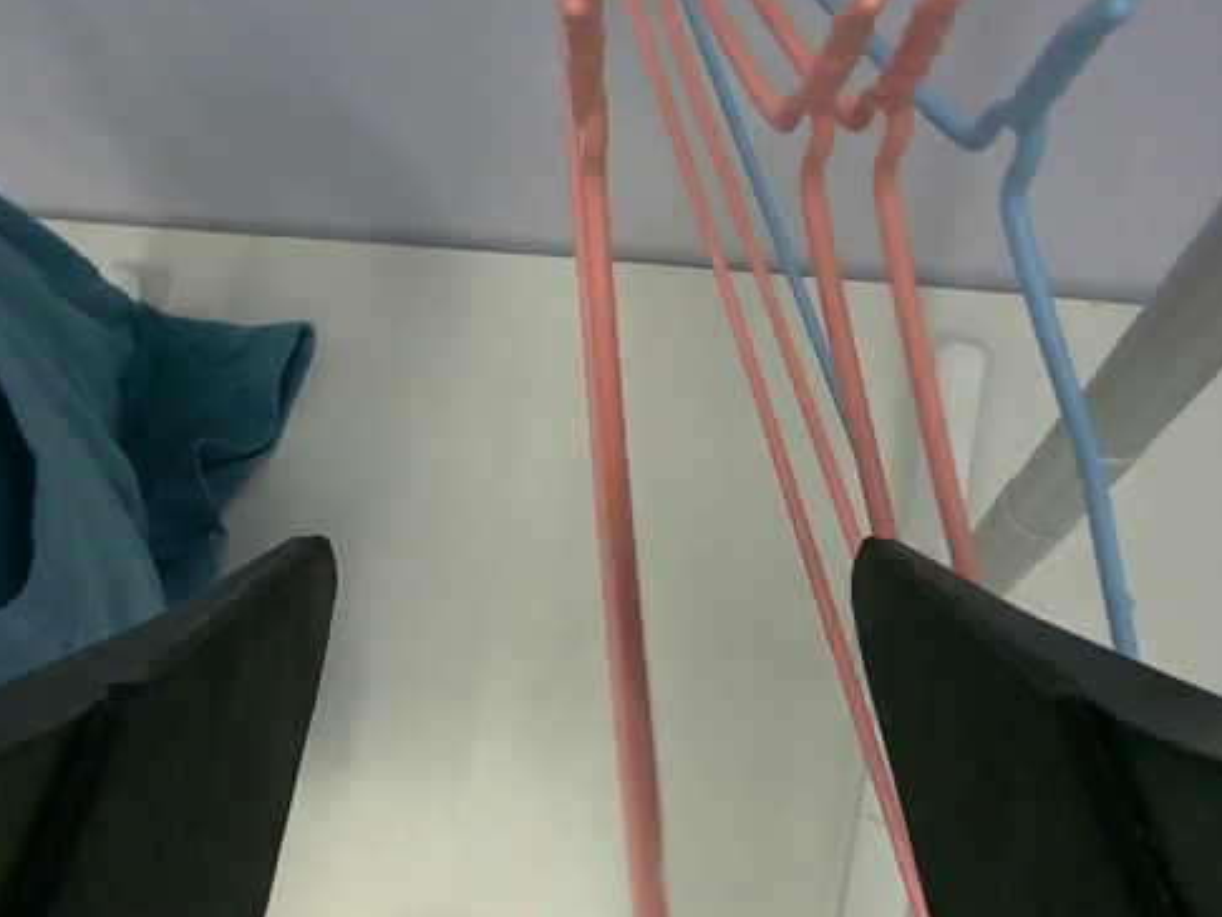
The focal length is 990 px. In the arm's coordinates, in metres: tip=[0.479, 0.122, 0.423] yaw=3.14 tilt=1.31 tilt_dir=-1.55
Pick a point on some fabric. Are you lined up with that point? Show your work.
Fabric: pixel (64, 419)
Spot straight below the gripper: (668, 795)
Gap right in the picture ≈ -0.245 m
Gap up in the picture ≈ 0.137 m
Picture right, in the arm's axes = (cos(yaw), sin(yaw)) = (cos(3.14), sin(3.14)) = (-1.000, 0.002)
Picture up, in the arm's axes = (-sin(yaw), cos(yaw)) = (-0.002, -1.000)
Move = gap right · picture right + gap up · picture up = -0.245 · (-1.000, 0.002) + 0.137 · (-0.002, -1.000) = (0.245, -0.137) m
New position = tip + move = (0.479, 0.122) + (0.245, -0.137) = (0.724, -0.015) m
Length of the move = √(0.245² + (-0.137)²) = 0.281 m
Lined up (within 0.02 m)? 0.281 ≥ 0.02, so no
